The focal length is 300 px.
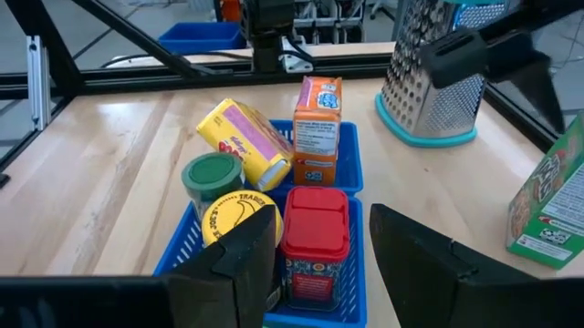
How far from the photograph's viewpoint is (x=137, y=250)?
0.293m

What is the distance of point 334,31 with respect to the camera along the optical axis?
2.007 metres

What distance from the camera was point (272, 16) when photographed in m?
0.466

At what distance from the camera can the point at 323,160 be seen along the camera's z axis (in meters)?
0.274

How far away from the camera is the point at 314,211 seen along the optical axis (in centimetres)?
21.6

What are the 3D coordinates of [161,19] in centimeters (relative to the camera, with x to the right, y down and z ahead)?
(-146.8, -164.2, 324.0)

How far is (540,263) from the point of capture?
0.270 metres

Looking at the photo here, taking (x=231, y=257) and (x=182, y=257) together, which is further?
(x=182, y=257)

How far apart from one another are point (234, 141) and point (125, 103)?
1.251 feet

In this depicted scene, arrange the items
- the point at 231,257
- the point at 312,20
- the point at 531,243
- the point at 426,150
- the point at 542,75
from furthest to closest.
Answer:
1. the point at 312,20
2. the point at 426,150
3. the point at 531,243
4. the point at 542,75
5. the point at 231,257

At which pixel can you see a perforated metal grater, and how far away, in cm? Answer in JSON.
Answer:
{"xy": [410, 98], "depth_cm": 39.1}

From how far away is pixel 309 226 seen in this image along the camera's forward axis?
0.205 metres

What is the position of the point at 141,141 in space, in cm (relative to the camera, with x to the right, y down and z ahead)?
(-22.2, -3.8, 42.9)

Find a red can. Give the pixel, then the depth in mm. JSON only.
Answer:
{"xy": [314, 241], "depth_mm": 196}

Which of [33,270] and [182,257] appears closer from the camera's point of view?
[182,257]

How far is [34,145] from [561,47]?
375.5 cm

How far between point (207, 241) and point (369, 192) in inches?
8.71

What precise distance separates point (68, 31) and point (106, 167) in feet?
12.552

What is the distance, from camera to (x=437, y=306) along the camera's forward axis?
0.214ft
